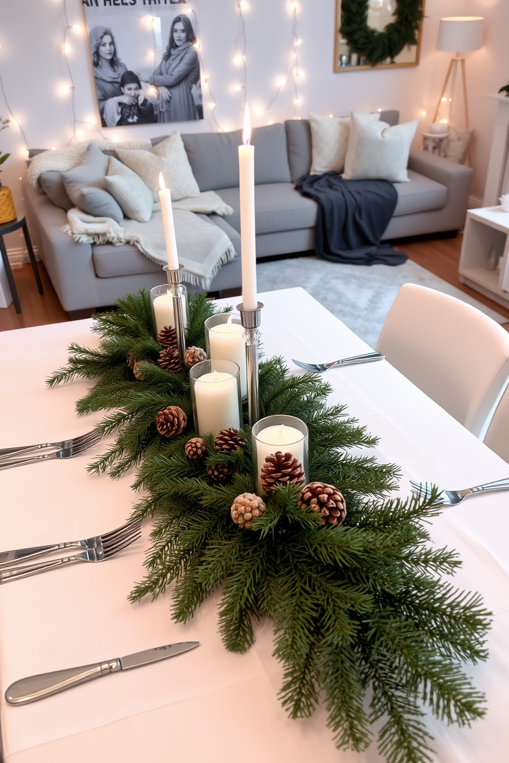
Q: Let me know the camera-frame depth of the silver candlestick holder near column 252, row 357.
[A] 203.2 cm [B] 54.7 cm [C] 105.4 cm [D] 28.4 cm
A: C
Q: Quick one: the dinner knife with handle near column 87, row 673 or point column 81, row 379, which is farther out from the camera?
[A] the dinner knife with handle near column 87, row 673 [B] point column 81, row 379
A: B
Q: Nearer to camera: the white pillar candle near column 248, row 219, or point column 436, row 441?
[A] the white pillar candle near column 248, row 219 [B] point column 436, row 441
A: A
